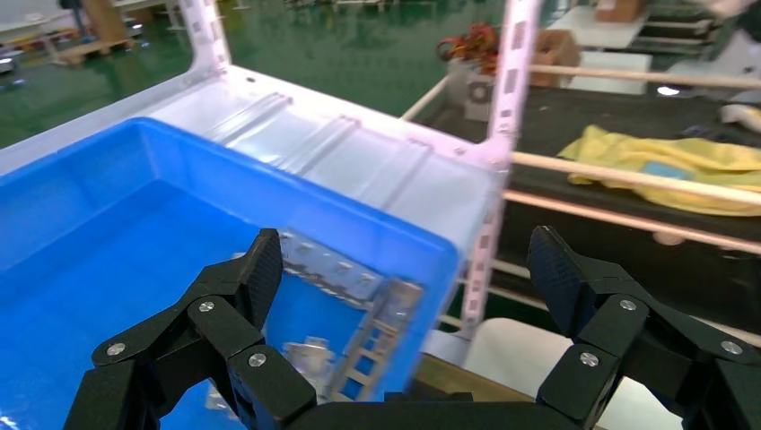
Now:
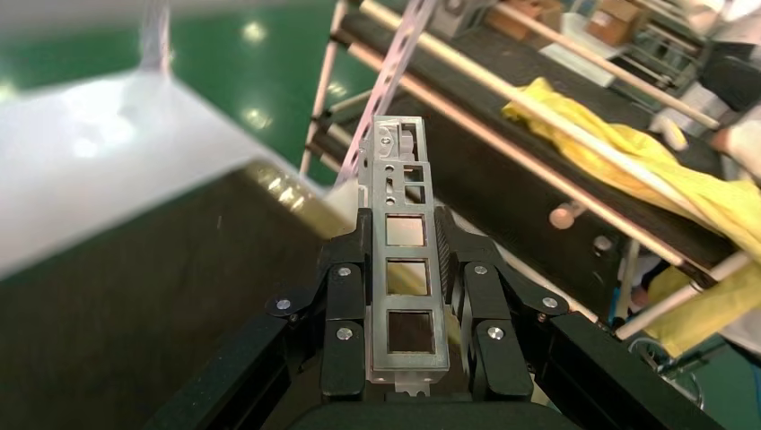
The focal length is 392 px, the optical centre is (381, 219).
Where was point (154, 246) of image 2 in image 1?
out of view
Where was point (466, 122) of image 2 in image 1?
[540, 202]
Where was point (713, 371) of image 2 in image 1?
out of view
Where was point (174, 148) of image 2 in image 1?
hidden
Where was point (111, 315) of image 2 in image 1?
out of view
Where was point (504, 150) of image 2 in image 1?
[588, 214]
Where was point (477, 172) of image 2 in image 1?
[560, 221]
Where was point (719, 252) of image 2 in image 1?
out of view
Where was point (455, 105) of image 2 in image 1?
[523, 192]
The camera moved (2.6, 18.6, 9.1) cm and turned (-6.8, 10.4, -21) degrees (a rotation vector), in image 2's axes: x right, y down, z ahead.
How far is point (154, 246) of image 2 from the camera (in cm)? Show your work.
Same point in image 1: out of view, so can't triangulate
Depth ~ 42.6 cm
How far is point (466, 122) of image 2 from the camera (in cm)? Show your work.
Same point in image 1: (540, 202)
Lens distortion: small
Corrected for the turn = (540, 202) rotated by (6.8, -10.4, 21) degrees = (468, 201)
Disparity in y = 201 - 122 = 79 px
Pixels from centre = 201 - 219 = -18 px
Depth = (focal length * move down - pixels from centre * move ahead) / disparity = (392 * 18.6 - (-18) * 9.1) / 79 = (7291.2 - (-163.8)) / 79 = 7455 / 79 = 94.4 cm
